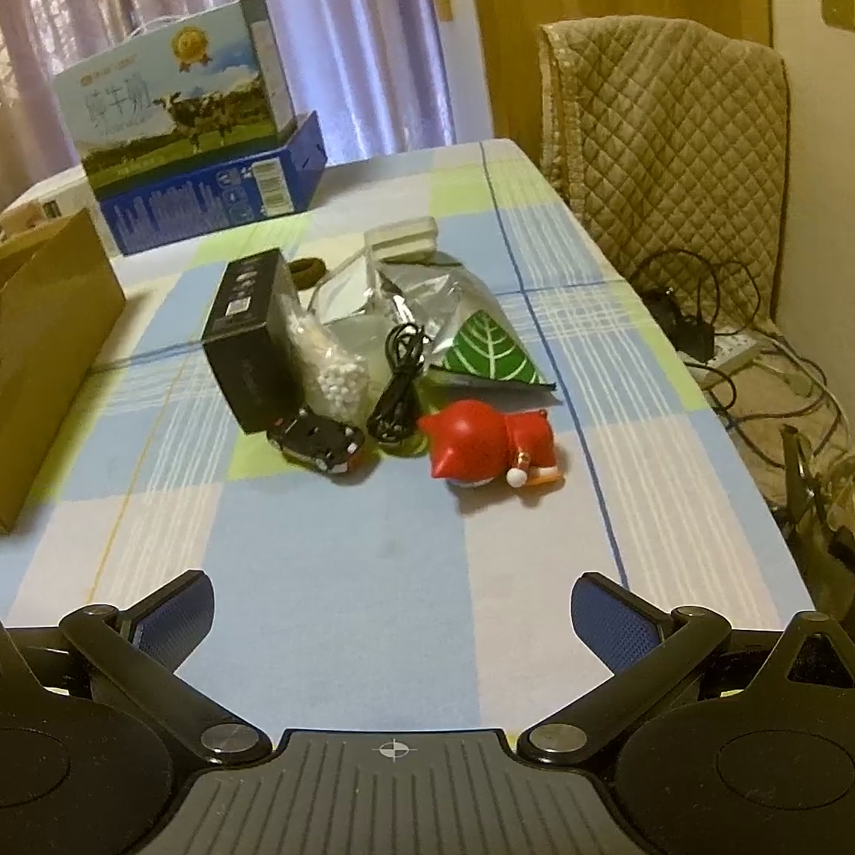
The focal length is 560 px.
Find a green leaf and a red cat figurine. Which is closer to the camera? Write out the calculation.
Green leaf: at (483, 348), depth ~ 34.9 cm
Red cat figurine: at (479, 443), depth ~ 28.5 cm
Compare the depths: 28.5 < 34.9
Closer to the camera: red cat figurine
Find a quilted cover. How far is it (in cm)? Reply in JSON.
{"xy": [666, 119], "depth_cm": 66.3}
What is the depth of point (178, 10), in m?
1.18
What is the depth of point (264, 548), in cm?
30.7
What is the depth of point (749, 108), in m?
0.63
